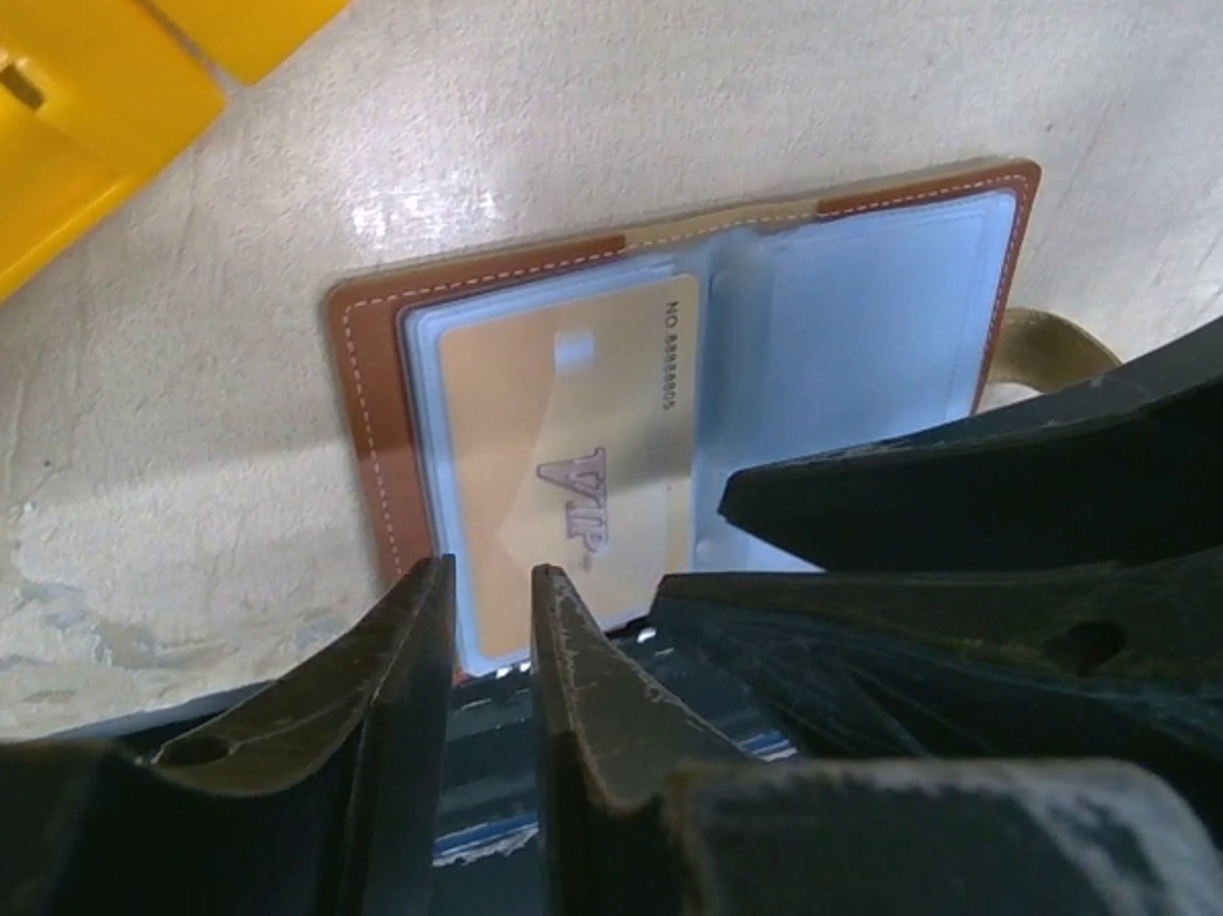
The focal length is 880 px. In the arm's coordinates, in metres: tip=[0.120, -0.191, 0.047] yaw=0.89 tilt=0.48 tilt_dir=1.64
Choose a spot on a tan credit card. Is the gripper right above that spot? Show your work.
Tan credit card: pixel (570, 375)
Spot straight below the gripper: (438, 481)
Offset right in the image: about 0.028 m
Offset up in the image: about 0.020 m
Image right, in the arm's axes = (cos(yaw), sin(yaw)) = (cos(0.89), sin(0.89)) = (0.629, 0.777)
Image up, in the arm's axes = (-sin(yaw), cos(yaw)) = (-0.777, 0.629)
Move = offset right * image right + offset up * image up = 0.028 * (0.629, 0.777) + 0.020 * (-0.777, 0.629) = (0.002, 0.034) m
New position = tip + move = (0.120, -0.191) + (0.002, 0.034) = (0.122, -0.157) m
Distance to move = sqrt(0.002^2 + 0.034^2) = 0.034 m
Lined up (within 0.02 m)? 0.034 >= 0.02, so no
